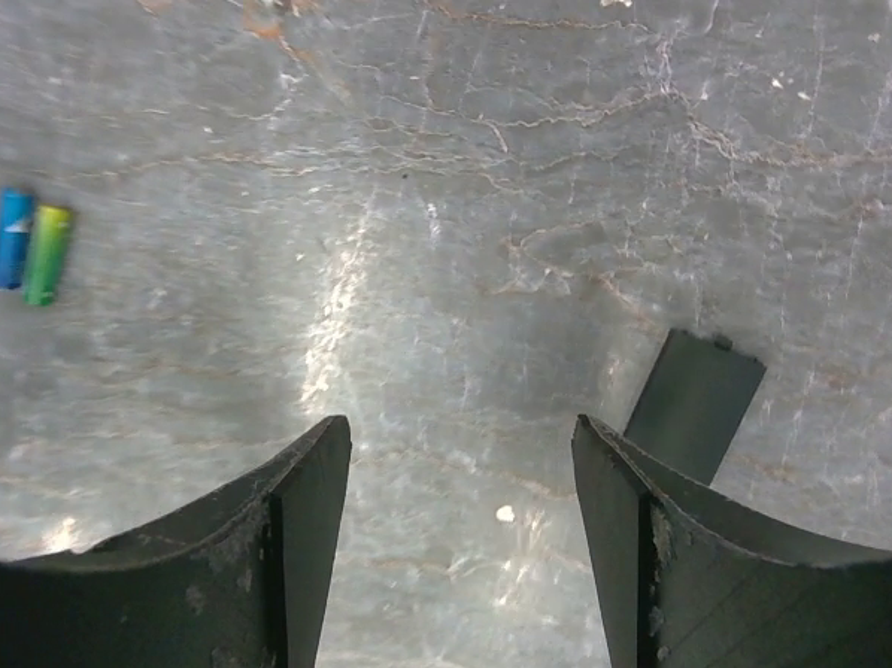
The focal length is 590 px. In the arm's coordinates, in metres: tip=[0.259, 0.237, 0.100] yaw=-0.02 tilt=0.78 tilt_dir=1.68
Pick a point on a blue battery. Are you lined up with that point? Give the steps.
Blue battery: at (17, 205)
Where the gripper would land if lowered straight down: (487, 379)
Offset right in the picture: about -0.196 m
Offset up in the picture: about 0.073 m
Picture right, in the arm's axes = (cos(yaw), sin(yaw)) = (cos(-0.02), sin(-0.02)) = (1.000, -0.020)
Picture up, in the arm's axes = (-sin(yaw), cos(yaw)) = (0.020, 1.000)
Move = offset right * picture right + offset up * picture up = -0.196 * (1.000, -0.020) + 0.073 * (0.020, 1.000) = (-0.195, 0.077) m
Target = tip + move = (0.259, 0.237) + (-0.195, 0.077) = (0.064, 0.314) m
Distance to move = sqrt((-0.195)^2 + 0.077^2) = 0.210 m
Lined up (within 0.02 m)? 0.210 >= 0.02, so no
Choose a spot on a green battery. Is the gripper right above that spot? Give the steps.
Green battery: at (54, 219)
Where the gripper would land if lowered straight down: (487, 379)
Offset right in the picture: about -0.178 m
Offset up in the picture: about 0.066 m
Picture right, in the arm's axes = (cos(yaw), sin(yaw)) = (cos(-0.02), sin(-0.02)) = (1.000, -0.020)
Picture up, in the arm's axes = (-sin(yaw), cos(yaw)) = (0.020, 1.000)
Move = offset right * picture right + offset up * picture up = -0.178 * (1.000, -0.020) + 0.066 * (0.020, 1.000) = (-0.177, 0.070) m
Target = tip + move = (0.259, 0.237) + (-0.177, 0.070) = (0.082, 0.307) m
Distance to move = sqrt((-0.177)^2 + 0.070^2) = 0.190 m
Lined up (within 0.02 m)? 0.190 >= 0.02, so no
